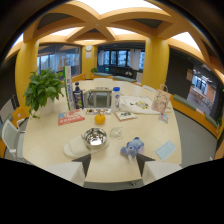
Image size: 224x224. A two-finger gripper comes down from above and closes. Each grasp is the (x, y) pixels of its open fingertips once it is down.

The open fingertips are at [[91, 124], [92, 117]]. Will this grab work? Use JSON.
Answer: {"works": false, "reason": "misses"}

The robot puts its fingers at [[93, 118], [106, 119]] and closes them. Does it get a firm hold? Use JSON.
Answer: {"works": true}

